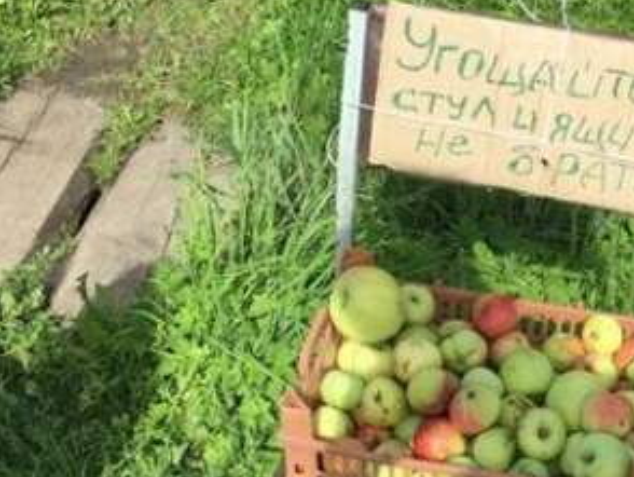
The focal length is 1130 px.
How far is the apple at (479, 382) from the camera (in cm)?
204.9
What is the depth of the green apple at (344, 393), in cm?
202.5
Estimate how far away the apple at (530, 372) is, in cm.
208.0
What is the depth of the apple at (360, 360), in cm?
208.0
